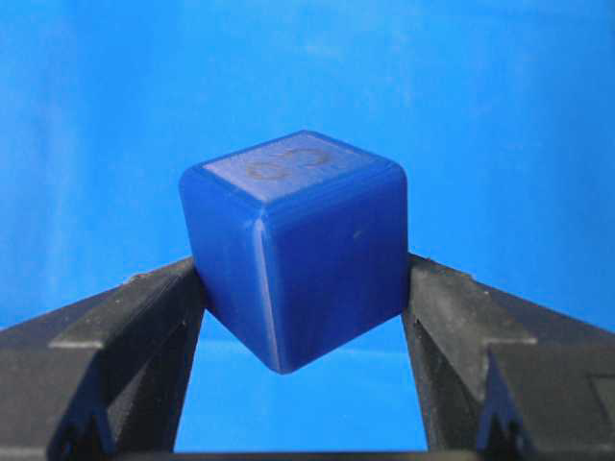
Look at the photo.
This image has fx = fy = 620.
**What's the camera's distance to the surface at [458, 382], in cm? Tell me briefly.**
Around 12.2cm.

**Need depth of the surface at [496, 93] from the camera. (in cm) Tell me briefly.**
It's roughly 44.4cm from the lens.

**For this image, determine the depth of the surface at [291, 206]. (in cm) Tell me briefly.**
Somewhere near 10.1cm.

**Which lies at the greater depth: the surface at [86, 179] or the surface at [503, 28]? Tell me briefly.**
My answer is the surface at [503, 28].

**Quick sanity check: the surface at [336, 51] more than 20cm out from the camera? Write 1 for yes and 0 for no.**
1

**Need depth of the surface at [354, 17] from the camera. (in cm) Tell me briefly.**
About 44.4cm from the camera.

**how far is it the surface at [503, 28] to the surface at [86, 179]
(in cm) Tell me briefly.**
I'd say 31.3cm.

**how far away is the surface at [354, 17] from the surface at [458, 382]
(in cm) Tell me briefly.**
It's about 37.2cm.

